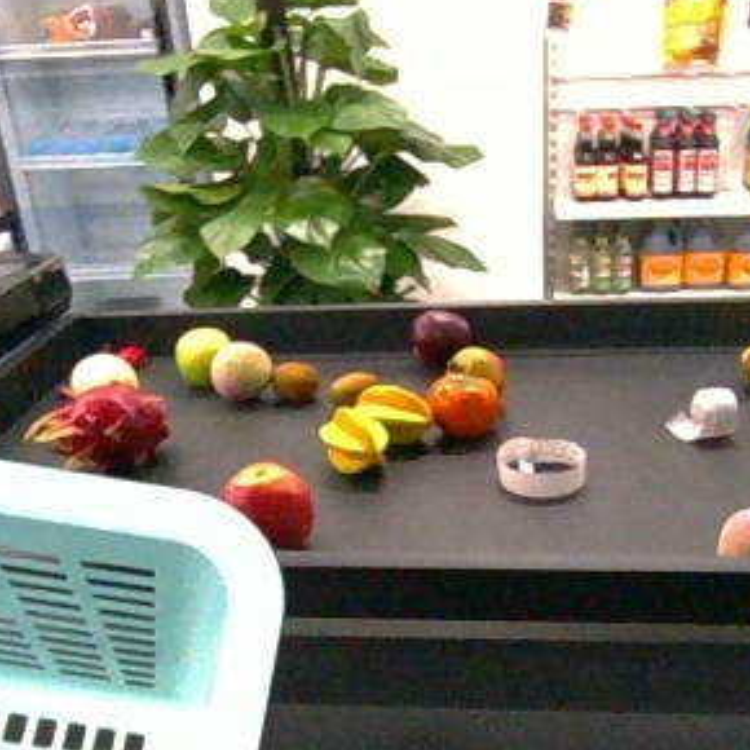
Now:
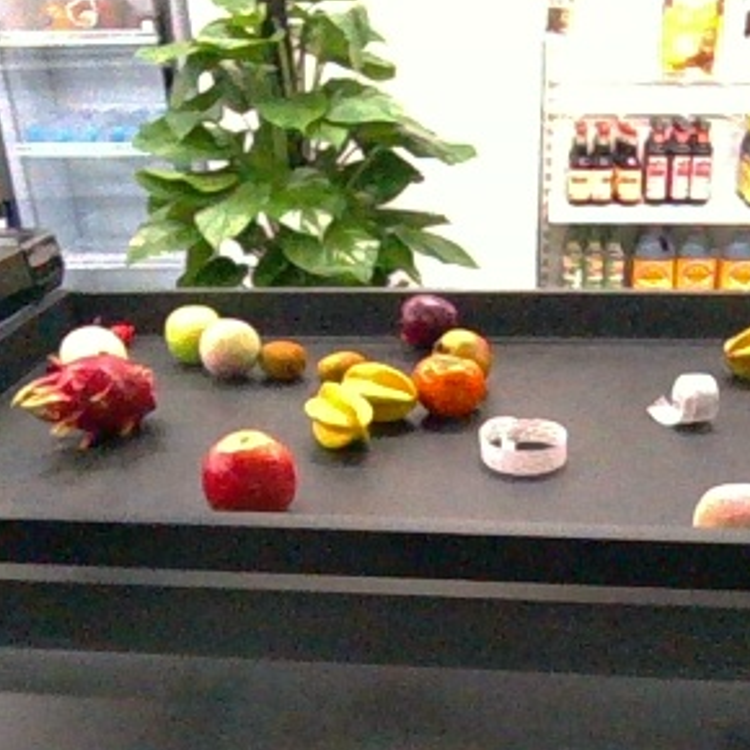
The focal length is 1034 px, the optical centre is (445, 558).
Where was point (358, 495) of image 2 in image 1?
[377, 526]
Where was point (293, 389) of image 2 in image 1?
[306, 412]
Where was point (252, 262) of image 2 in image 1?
[259, 272]
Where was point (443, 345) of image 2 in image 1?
[457, 364]
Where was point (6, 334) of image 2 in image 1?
[16, 364]
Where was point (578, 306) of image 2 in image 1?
[592, 317]
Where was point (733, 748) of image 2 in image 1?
out of view
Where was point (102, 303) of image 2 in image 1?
[110, 327]
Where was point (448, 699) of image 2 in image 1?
[477, 744]
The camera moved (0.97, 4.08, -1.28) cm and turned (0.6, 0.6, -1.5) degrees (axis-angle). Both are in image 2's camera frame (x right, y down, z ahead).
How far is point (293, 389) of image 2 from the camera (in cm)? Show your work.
Same point in image 1: (306, 412)
Lens distortion: small
With the camera's turn undone = (306, 412) rotated by (-0.6, -0.6, 1.5) degrees = (299, 419)
Parallax in y = 419 - 389 = 30 px
Pixels from centre = 419 - 558 = -139 px
Depth = (focal length × move down - pixels from centre × move ahead) / parallax = (1034 × 4.08 - (-139) × (-1.28)) / 30 = (4218.72 - 177.92) / 30 = 4040.8 / 30 = 134.7 cm
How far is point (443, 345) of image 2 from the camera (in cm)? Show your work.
Same point in image 1: (457, 364)
Lens distortion: small
With the camera's turn undone = (457, 364) rotated by (-0.6, -0.6, 1.5) degrees = (451, 375)
Parallax in y = 375 - 345 = 30 px
Pixels from centre = 375 - 558 = -183 px
Depth = (focal length × move down - pixels from centre × move ahead) / parallax = (1034 × 4.08 - (-183) × (-1.28)) / 30 = (4218.72 - 234.24) / 30 = 3984.48 / 30 = 132.8 cm
